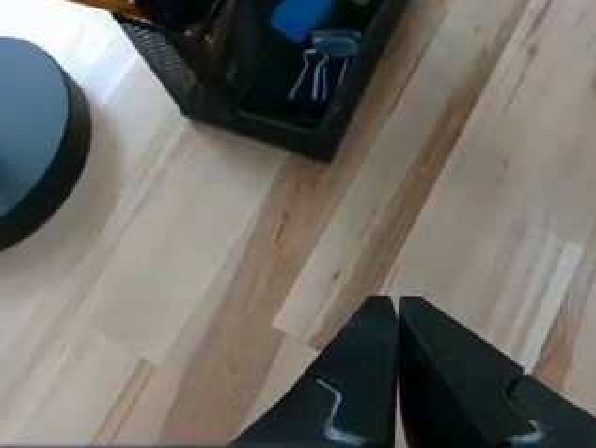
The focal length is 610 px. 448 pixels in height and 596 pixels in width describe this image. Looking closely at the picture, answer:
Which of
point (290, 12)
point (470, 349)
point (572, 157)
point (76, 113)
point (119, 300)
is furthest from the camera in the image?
point (76, 113)

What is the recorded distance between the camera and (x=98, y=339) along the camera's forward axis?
35.4 cm

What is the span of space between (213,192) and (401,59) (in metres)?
0.144

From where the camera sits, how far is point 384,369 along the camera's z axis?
0.074m

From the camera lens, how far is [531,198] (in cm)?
32.7

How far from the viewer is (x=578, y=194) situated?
32.1 cm

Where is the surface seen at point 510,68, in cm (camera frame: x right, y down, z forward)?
(12.9, -9.4, 35.9)

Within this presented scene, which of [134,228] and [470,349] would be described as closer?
[470,349]

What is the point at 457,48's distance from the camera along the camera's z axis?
37.3 centimetres

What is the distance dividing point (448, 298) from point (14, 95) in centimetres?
30.1

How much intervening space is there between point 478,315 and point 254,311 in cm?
12.1

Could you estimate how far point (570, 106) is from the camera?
0.342 metres

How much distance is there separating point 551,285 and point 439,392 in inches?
10.23

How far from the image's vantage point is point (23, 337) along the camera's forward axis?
1.200ft

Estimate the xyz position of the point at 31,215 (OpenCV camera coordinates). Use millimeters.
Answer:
(-161, -5, 382)

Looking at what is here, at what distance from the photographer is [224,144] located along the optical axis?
15.17 inches

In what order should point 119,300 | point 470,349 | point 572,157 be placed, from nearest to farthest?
1. point 470,349
2. point 572,157
3. point 119,300

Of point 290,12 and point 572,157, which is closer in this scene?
point 290,12

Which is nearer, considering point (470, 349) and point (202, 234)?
point (470, 349)

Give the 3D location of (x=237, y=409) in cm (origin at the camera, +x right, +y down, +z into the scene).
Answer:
(-3.1, 9.7, 32.1)

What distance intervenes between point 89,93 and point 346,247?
21.3 centimetres

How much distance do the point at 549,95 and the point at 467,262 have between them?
0.378 ft

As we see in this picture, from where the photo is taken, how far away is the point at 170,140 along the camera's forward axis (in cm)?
39.6
